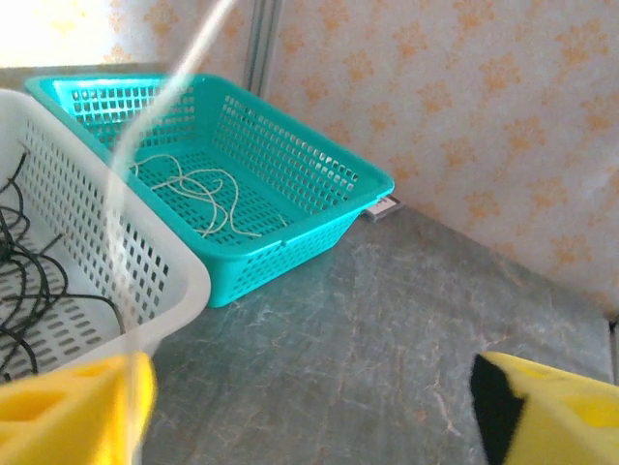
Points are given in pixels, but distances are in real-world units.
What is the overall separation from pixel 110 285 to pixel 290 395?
0.559 ft

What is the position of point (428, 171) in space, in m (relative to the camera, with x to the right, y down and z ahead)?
(0.211, -0.104, 0.644)

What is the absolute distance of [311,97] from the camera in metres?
0.712

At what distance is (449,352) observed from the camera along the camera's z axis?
38.7cm

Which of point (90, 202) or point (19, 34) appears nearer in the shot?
point (90, 202)

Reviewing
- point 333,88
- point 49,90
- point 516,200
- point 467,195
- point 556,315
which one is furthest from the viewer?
point 333,88

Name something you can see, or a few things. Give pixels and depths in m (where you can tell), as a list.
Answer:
- teal basket [290,247]
- white cable [160,107]
- white basket [145,262]: 0.273 m

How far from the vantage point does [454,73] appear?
567 mm

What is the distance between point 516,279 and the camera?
530 mm

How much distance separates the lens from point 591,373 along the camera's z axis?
41.5cm

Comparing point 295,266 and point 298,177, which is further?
point 298,177

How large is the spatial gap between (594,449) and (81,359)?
0.195 m

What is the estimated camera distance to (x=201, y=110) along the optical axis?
573mm

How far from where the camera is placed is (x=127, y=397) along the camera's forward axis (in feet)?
0.274

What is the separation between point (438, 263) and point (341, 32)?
0.416m

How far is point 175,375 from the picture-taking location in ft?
0.970

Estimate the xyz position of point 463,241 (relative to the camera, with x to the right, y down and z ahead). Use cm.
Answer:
(24.1, 1.3, 57.5)

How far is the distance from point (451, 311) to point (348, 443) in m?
0.215
